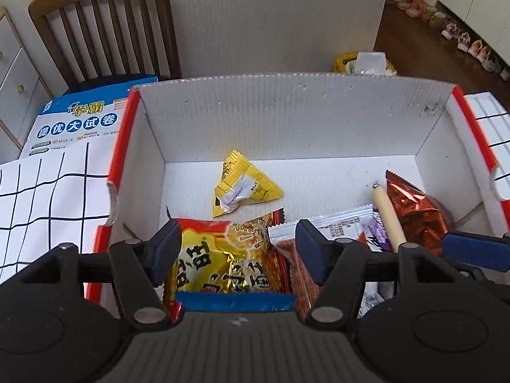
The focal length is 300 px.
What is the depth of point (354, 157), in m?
0.302
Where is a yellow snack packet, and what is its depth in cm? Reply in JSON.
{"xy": [245, 184], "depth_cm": 25.6}
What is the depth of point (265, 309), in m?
0.155
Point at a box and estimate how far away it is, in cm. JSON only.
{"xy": [326, 137], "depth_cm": 27.5}
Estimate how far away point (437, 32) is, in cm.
183.2
